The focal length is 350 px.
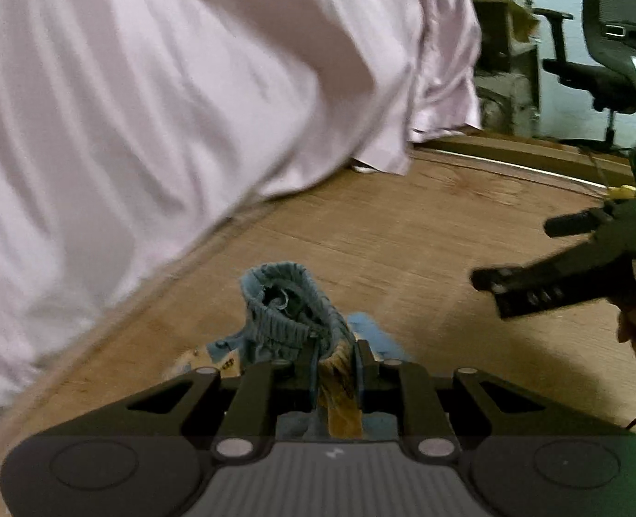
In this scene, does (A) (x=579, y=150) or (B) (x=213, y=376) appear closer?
(B) (x=213, y=376)

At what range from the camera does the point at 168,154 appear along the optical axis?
43.0cm

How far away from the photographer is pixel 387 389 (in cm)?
9.0

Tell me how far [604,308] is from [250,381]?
0.37 meters

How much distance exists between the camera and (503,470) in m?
0.04

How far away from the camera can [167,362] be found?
0.33 meters

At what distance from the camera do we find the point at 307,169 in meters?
0.53

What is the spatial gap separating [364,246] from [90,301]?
1.250 ft

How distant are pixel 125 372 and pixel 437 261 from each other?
380 millimetres

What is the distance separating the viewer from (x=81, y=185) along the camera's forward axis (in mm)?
345

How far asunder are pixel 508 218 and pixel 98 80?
0.58m

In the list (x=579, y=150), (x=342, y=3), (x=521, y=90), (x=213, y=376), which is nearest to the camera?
(x=213, y=376)

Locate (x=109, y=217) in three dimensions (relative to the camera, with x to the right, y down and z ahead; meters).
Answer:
(-0.281, -0.055, 0.394)

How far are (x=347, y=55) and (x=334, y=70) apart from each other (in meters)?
0.04

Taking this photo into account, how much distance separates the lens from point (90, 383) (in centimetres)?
31.2

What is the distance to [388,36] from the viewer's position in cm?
46.3

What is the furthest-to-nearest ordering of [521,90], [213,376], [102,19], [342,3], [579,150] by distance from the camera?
[521,90]
[579,150]
[342,3]
[102,19]
[213,376]

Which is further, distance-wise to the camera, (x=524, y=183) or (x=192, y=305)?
(x=524, y=183)

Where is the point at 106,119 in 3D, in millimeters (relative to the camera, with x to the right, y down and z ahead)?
(-274, -177, 350)

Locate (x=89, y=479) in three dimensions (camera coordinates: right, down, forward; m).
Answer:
(-0.042, 0.039, 0.041)

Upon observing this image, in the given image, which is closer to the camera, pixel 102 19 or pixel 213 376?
pixel 213 376

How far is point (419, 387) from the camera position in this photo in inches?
3.16

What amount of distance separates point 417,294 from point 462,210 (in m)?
0.18
